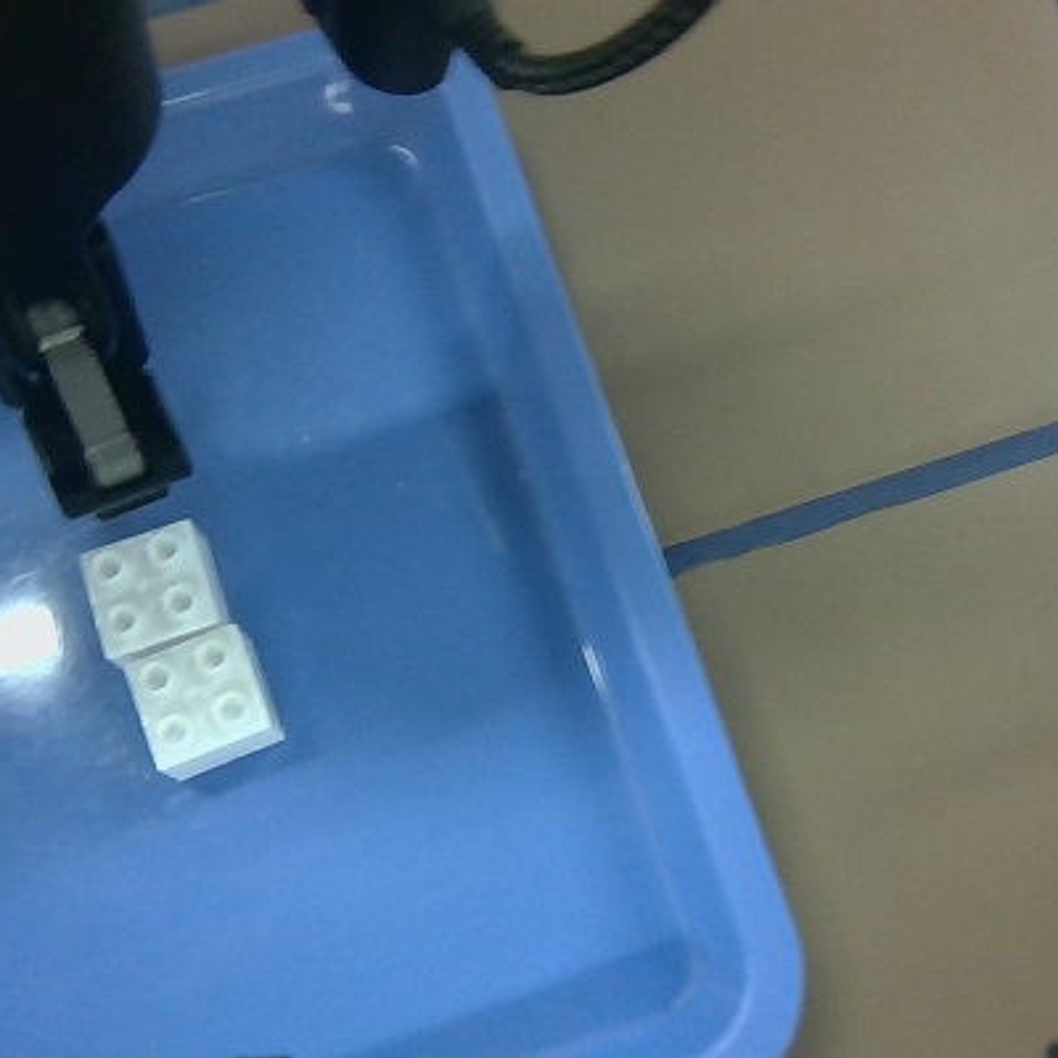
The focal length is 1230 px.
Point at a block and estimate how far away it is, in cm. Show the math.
Position in the image: (199, 689)
Endpoints: (180, 643), (224, 762)
Apparent span = sqrt((224 - 180)^2 + (762 - 643)^2) = 127 px
True span: about 3.5 cm
Depth = focal length * true span / apparent span = 1230 * 3.5 / 127 = 33.9 cm
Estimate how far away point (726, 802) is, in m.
0.318
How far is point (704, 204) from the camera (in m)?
0.393
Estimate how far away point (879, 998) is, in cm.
33.8
